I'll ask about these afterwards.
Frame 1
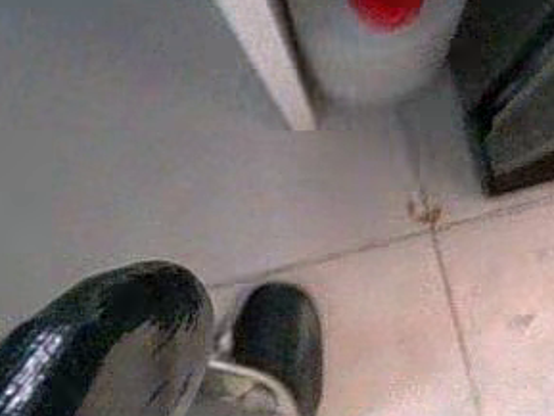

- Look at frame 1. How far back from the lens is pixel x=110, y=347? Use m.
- From the look of it, pixel x=110, y=347 is 0.077 metres from the camera.
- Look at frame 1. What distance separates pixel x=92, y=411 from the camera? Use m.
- The camera sees pixel x=92, y=411 at a depth of 0.073 metres.
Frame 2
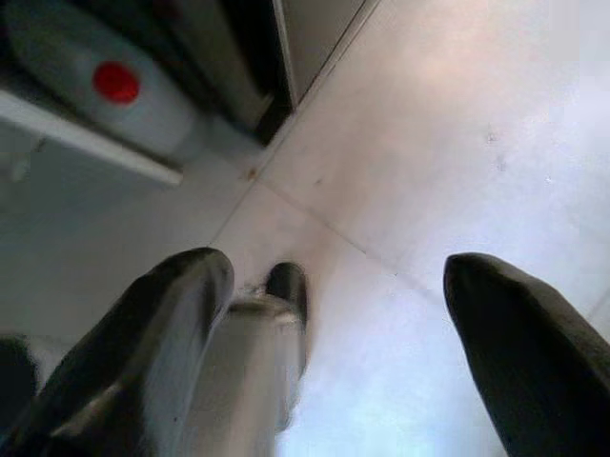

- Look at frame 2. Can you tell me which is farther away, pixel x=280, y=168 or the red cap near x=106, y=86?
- Ranking pixel x=280, y=168 and the red cap near x=106, y=86 by depth, the farther comes out as pixel x=280, y=168.
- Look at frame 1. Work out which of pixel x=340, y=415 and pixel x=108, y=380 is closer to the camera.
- When pixel x=340, y=415 and pixel x=108, y=380 are compared by distance to the camera, the closer is pixel x=108, y=380.
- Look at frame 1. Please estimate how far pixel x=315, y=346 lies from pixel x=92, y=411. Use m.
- The segment joining pixel x=315, y=346 and pixel x=92, y=411 has a length of 0.540 metres.
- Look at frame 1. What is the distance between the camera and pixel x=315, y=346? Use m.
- The estimated depth of pixel x=315, y=346 from the camera is 0.603 metres.
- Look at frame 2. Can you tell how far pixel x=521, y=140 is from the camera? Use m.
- Pixel x=521, y=140 sits 0.599 metres from the camera.
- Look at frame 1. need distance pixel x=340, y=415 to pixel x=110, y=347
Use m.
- In the real scene, pixel x=340, y=415 and pixel x=110, y=347 are separated by 0.580 metres, point to point.
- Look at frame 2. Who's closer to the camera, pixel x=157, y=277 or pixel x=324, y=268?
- In the comparison between pixel x=157, y=277 and pixel x=324, y=268, the closer to the camera is pixel x=157, y=277.
